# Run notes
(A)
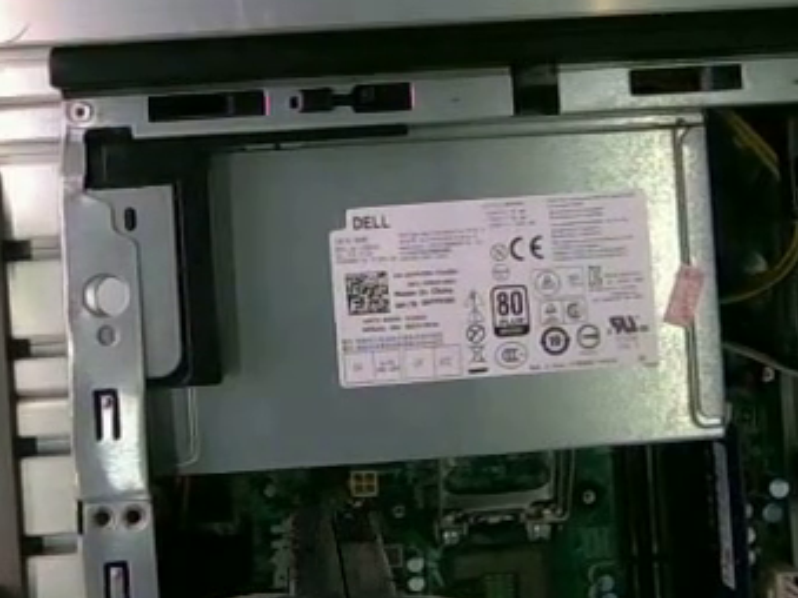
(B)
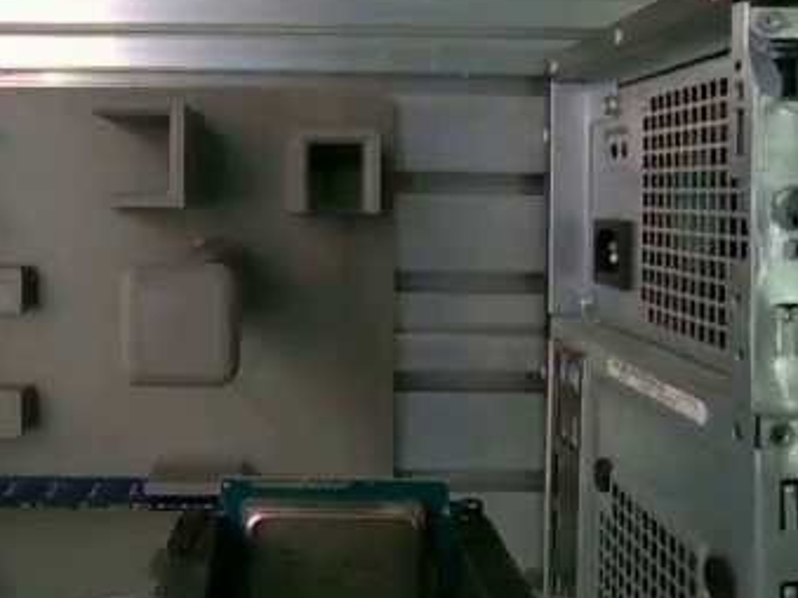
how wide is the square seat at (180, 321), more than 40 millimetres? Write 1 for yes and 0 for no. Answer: 0
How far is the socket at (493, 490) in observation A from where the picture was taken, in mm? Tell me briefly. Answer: The depth is 359 millimetres.
